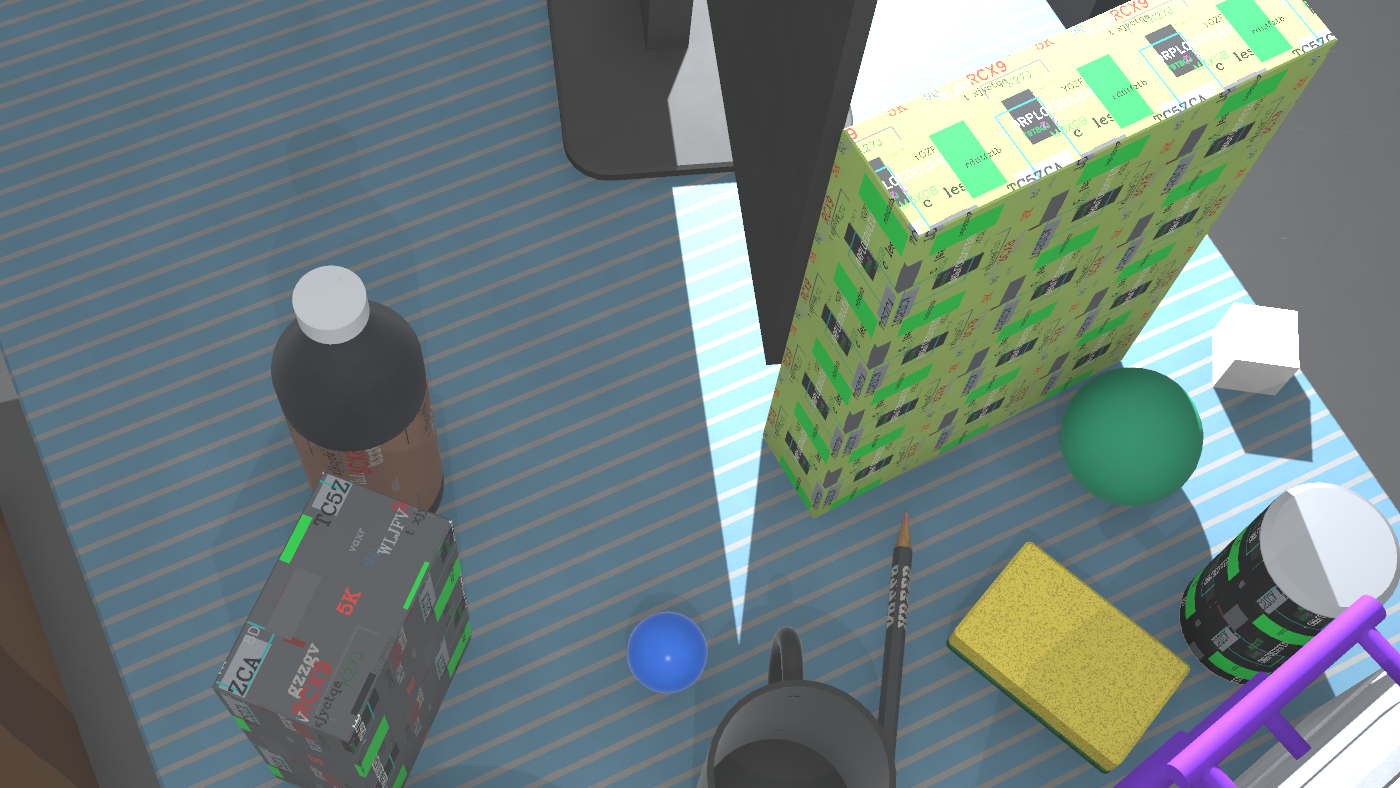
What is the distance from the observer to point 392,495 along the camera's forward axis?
817mm

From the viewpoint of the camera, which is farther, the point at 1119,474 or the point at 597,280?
the point at 597,280

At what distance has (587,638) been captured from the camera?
85.9 cm

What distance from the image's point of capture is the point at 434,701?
81.8cm

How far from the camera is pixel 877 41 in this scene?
1028 mm

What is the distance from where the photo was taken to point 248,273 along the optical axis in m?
0.93

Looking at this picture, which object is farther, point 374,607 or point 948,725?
point 948,725

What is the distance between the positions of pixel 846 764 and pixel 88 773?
956 mm

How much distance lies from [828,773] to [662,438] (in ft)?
0.65

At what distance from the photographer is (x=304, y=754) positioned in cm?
72.9

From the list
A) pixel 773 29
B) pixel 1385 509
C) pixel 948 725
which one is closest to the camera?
pixel 773 29

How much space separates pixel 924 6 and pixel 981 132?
0.42 m

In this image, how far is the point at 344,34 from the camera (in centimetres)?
100.3

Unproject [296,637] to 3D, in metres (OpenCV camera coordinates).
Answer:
(-0.161, 0.097, 0.679)

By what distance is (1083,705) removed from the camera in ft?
2.75

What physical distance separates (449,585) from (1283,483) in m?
0.46

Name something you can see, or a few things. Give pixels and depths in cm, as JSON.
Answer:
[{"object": "bottle", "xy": [357, 391], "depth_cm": 72.8}]

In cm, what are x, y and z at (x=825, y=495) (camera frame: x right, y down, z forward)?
(6.4, 5.2, 86.6)
